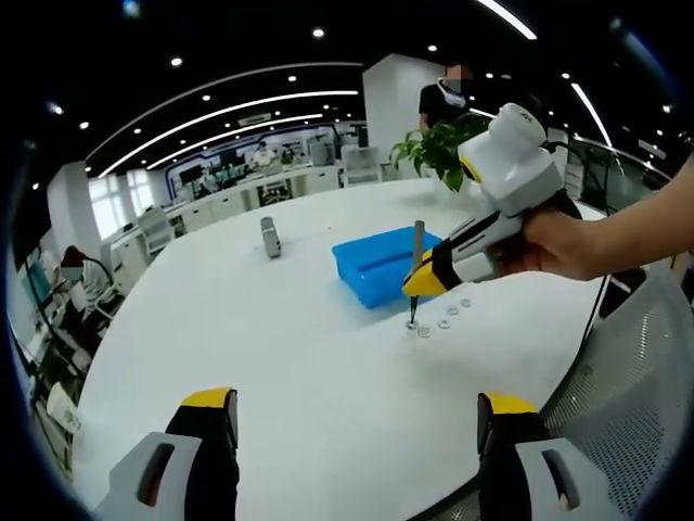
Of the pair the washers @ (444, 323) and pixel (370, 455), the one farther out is the washers @ (444, 323).
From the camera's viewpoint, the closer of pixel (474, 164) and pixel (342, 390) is pixel (474, 164).
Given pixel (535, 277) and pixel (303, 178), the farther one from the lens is pixel (303, 178).
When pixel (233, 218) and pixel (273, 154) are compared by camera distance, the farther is pixel (273, 154).
